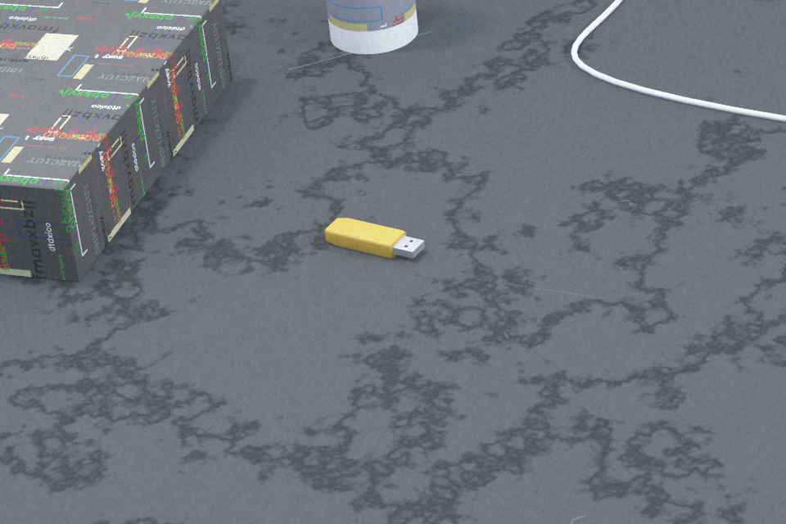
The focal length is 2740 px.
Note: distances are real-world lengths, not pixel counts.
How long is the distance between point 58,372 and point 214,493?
139 millimetres

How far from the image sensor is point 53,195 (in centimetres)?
139.8

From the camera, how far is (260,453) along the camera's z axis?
1.278 meters

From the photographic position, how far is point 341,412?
1.300 metres

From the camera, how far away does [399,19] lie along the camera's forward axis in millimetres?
1605

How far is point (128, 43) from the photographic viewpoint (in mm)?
1526

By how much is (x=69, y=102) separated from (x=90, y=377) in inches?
7.55

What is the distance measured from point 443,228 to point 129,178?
0.174m

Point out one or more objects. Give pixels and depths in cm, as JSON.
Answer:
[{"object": "plug", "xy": [372, 238], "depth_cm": 141.5}]

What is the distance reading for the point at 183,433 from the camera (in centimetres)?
129.8

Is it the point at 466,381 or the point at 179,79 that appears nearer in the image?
the point at 466,381

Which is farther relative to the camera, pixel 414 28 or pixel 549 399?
pixel 414 28

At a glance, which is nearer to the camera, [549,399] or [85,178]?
[549,399]

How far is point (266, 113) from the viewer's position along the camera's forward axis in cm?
156.1

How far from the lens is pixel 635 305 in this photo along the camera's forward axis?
135.3cm

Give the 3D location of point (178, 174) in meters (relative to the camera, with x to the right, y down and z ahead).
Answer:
(-0.118, -0.048, 1.511)

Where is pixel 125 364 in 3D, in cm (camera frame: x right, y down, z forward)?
(-13.2, 5.1, 135.3)

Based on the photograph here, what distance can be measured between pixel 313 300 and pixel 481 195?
0.126 meters
